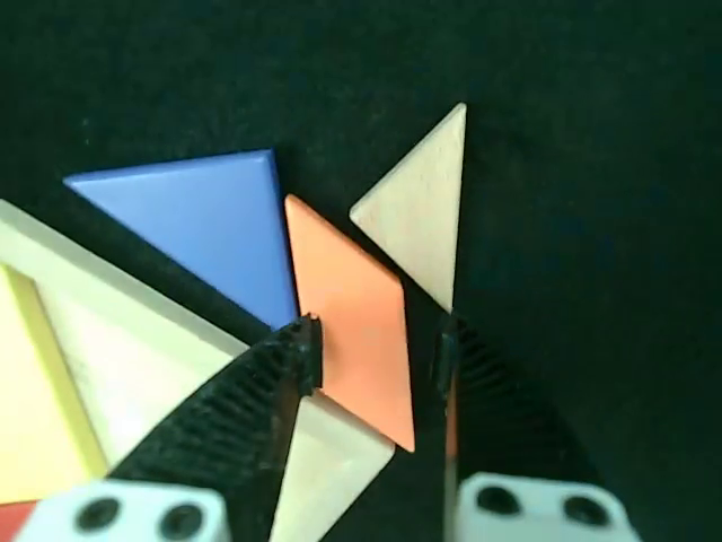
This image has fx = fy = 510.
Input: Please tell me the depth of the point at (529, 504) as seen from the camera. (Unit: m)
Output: 0.075 metres
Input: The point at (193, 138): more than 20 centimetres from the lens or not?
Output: no
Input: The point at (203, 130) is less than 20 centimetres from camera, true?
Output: yes
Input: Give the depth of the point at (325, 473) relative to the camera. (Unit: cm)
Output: 15.0 centimetres
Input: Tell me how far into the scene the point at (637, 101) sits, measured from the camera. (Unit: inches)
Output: 4.7 inches
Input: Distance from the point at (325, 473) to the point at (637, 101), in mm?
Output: 127 millimetres
